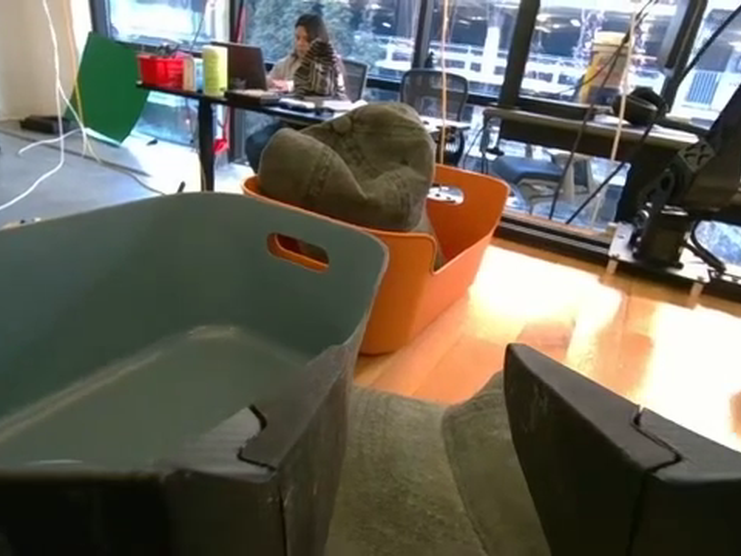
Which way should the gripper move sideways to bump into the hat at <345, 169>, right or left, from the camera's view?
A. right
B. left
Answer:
B.
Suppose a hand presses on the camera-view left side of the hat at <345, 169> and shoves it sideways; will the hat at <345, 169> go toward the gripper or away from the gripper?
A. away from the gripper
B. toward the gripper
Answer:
B.
